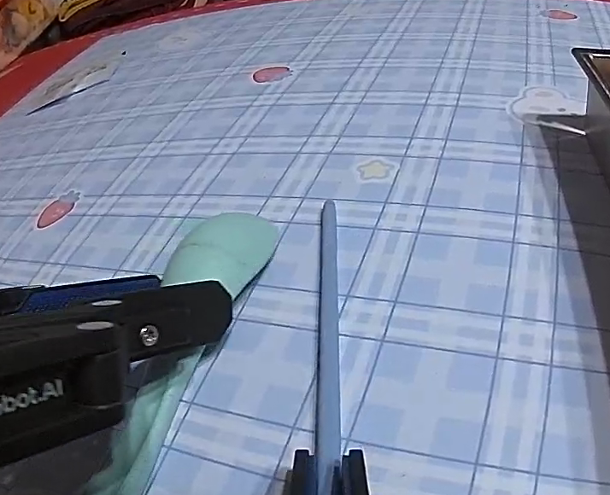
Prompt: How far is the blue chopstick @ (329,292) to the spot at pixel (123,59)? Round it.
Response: 0.39 m

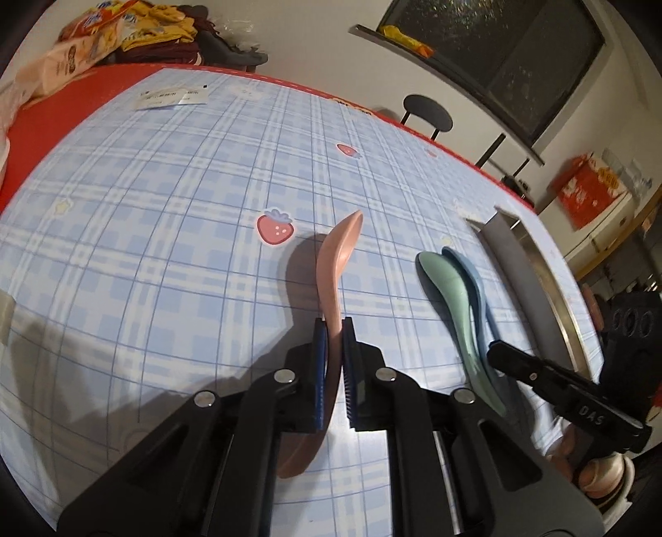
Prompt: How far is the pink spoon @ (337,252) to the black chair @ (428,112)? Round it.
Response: 1.10 m

